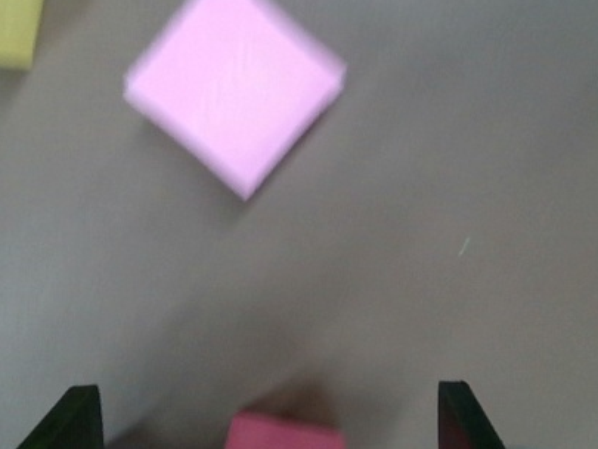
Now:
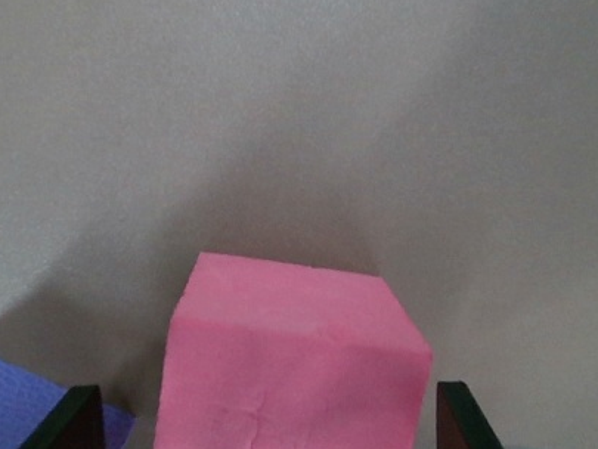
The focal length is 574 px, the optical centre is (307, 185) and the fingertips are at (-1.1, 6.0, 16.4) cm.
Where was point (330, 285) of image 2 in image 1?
[306, 448]
